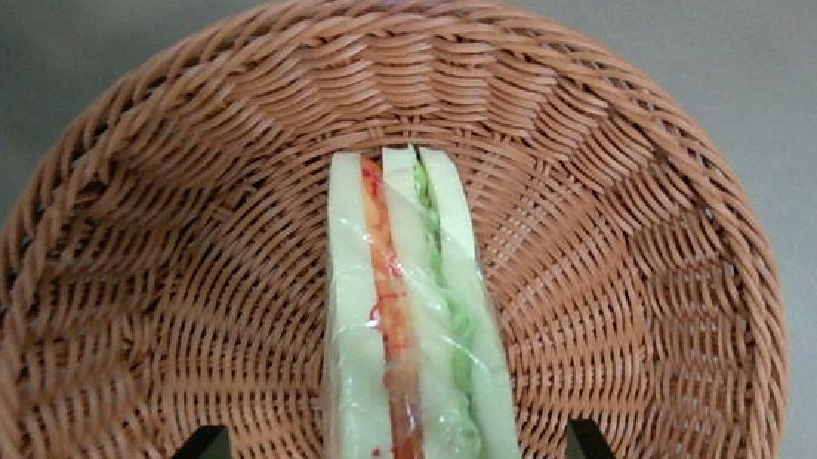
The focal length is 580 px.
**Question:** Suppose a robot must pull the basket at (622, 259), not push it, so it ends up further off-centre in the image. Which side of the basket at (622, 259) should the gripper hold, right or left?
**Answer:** right

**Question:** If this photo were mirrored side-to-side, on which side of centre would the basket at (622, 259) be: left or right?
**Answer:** left

